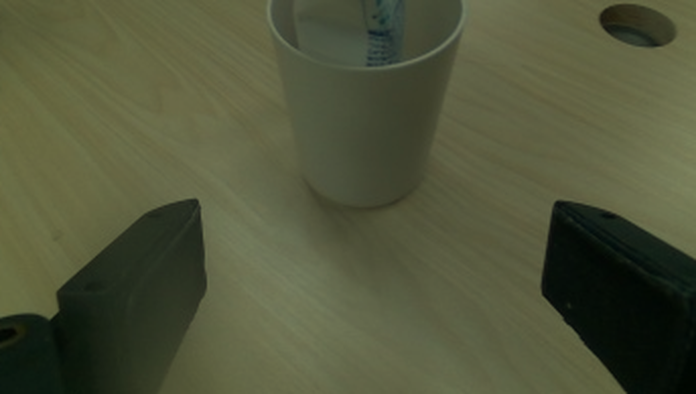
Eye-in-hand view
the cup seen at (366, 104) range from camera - 160 mm
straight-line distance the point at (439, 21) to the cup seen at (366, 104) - 57 mm
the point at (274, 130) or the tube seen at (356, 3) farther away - The point at (274, 130)
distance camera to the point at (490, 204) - 232 mm
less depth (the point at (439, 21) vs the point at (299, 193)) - The point at (439, 21)
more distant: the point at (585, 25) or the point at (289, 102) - The point at (585, 25)
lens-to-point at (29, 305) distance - 203 mm
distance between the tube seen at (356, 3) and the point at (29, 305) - 201 mm
